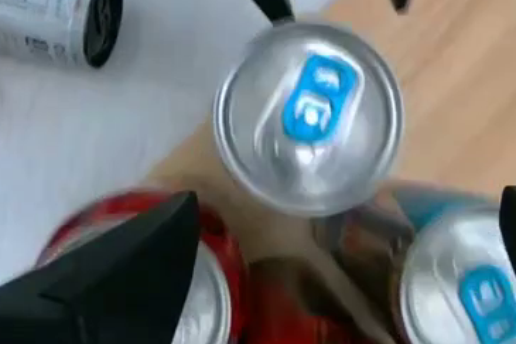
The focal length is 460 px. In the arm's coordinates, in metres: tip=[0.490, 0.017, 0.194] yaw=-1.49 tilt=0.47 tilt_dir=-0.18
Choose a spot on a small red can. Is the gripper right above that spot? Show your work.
Small red can: at (214, 314)
Going straight down, the gripper lands at: (336, 212)
Gap right in the picture ≈ -0.034 m
Gap up in the picture ≈ -0.030 m
Picture right, in the arm's axes = (cos(yaw), sin(yaw)) = (cos(-1.49), sin(-1.49)) = (0.081, -0.997)
Picture up, in the arm's axes = (-sin(yaw), cos(yaw)) = (0.997, 0.081)
Move = gap right × picture right + gap up × picture up = -0.034 × (0.081, -0.997) + (-0.030) × (0.997, 0.081) = (-0.033, 0.031) m
New position = tip + move = (0.490, 0.017) + (-0.033, 0.031) = (0.457, 0.048) m
Length of the move = √((-0.033)² + 0.031²) = 0.045 m
Lined up (within 0.02 m)? 0.045 ≥ 0.02, so no
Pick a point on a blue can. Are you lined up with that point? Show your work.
Blue can: at (414, 244)
Going straight down, the gripper lands at: (336, 212)
Gap right in the picture ≈ 0.023 m
Gap up in the picture ≈ -0.010 m
Picture right, in the arm's axes = (cos(yaw), sin(yaw)) = (cos(-1.49), sin(-1.49)) = (0.081, -0.997)
Picture up, in the arm's axes = (-sin(yaw), cos(yaw)) = (0.997, 0.081)
Move = gap right × picture right + gap up × picture up = 0.023 × (0.081, -0.997) + (-0.010) × (0.997, 0.081) = (-0.008, -0.024) m
New position = tip + move = (0.490, 0.017) + (-0.008, -0.024) = (0.482, -0.007) m
Length of the move = √((-0.008)² + (-0.024)²) = 0.025 m
Lined up (within 0.02 m)? 0.025 ≥ 0.02, so no
